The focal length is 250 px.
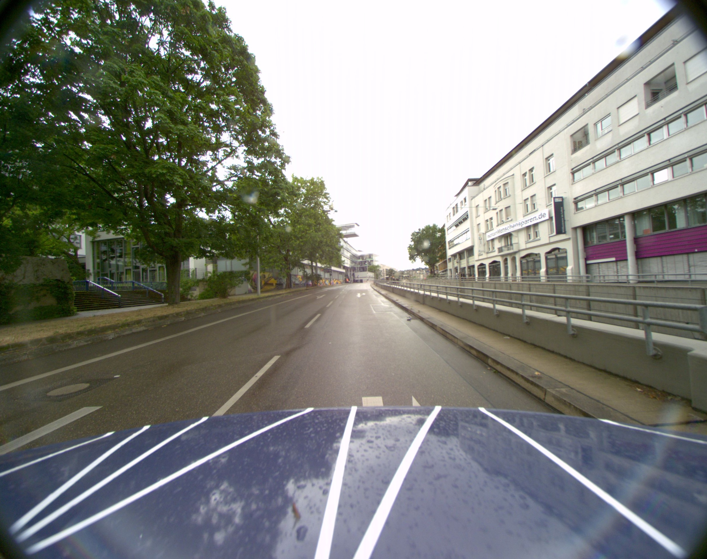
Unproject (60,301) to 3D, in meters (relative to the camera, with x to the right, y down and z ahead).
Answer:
(-17.03, 1.10, 14.35)

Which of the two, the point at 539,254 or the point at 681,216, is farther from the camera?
the point at 539,254

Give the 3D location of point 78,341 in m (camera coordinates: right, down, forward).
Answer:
(-8.01, 1.71, 7.21)

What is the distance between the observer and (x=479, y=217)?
44305 millimetres

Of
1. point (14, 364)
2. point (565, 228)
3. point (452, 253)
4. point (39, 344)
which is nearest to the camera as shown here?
point (14, 364)

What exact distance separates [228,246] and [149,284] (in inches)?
591

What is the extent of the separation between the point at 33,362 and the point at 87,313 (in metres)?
14.8

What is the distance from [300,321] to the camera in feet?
33.5

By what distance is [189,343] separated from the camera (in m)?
7.20

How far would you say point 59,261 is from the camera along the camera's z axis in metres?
14.6

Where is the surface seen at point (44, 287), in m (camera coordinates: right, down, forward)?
(-17.23, 0.28, 13.76)

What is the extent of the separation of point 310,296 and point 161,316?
13495 millimetres

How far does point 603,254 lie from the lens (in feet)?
76.8

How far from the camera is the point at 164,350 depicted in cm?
664

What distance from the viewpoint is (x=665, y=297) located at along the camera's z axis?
899 cm

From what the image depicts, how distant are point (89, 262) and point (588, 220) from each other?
6114 centimetres

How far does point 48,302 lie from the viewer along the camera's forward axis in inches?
548

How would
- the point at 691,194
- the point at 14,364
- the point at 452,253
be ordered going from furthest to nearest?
the point at 452,253, the point at 691,194, the point at 14,364

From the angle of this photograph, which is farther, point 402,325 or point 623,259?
point 623,259

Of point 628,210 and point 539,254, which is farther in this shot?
point 539,254

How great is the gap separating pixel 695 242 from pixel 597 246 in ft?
22.6

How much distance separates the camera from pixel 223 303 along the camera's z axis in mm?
16047

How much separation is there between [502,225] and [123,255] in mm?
58057
